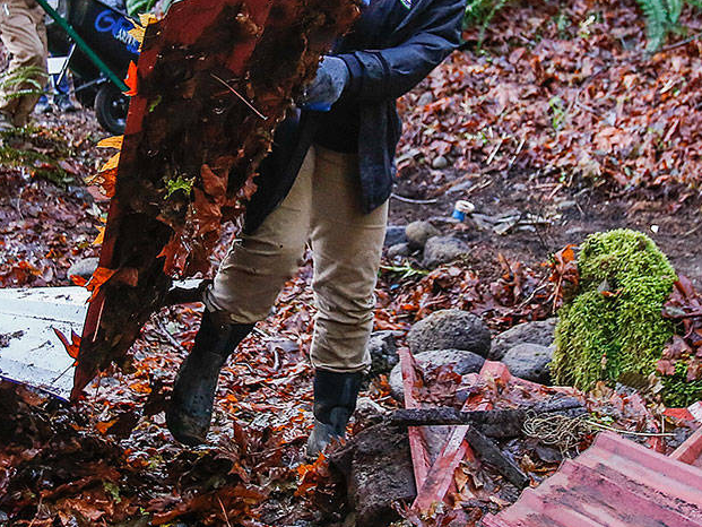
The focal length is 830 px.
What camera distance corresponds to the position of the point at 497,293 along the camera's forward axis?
5455 millimetres

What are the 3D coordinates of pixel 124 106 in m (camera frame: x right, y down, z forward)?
(-1.92, -1.37, 7.43)

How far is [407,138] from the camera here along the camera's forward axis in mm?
7853

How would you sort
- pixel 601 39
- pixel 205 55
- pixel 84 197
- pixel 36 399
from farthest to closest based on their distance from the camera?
pixel 601 39, pixel 84 197, pixel 36 399, pixel 205 55

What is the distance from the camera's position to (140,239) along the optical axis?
9.05 feet

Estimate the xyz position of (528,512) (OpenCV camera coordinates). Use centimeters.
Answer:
(55, 75, 255)

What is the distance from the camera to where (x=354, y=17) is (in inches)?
106

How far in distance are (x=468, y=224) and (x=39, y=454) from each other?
4.14m

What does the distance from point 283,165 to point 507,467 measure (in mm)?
1341

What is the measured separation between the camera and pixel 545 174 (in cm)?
697

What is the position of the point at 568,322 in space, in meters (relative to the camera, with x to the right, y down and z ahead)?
(1.18, 0.32, 4.42)

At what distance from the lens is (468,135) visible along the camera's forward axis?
7.63 m

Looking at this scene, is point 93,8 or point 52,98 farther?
point 52,98

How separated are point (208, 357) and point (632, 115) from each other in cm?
515

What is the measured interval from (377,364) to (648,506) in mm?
2254

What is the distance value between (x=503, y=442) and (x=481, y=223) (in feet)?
11.7

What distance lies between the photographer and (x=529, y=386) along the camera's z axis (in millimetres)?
3786

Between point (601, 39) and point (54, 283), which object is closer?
point (54, 283)

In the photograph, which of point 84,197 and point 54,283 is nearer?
point 54,283

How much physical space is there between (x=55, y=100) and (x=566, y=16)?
201 inches

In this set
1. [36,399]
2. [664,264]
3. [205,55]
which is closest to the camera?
[205,55]

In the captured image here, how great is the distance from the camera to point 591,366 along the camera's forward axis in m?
4.17

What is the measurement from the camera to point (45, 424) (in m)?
3.25
